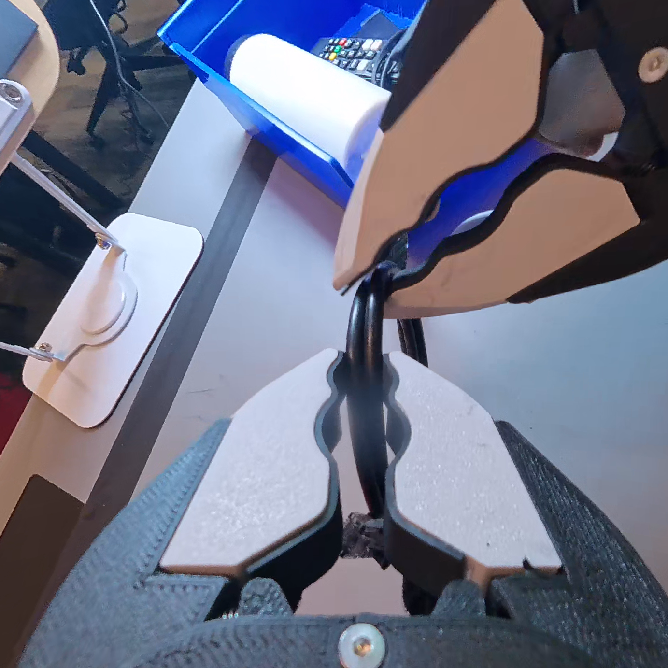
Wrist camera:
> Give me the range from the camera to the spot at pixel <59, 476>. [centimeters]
37.7 cm
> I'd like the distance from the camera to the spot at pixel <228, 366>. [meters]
0.346 m
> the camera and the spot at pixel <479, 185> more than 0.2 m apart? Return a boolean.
true
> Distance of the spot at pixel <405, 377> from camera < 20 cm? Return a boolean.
true
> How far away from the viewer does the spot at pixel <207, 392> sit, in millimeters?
343 mm
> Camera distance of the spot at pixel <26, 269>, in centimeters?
209.1 cm
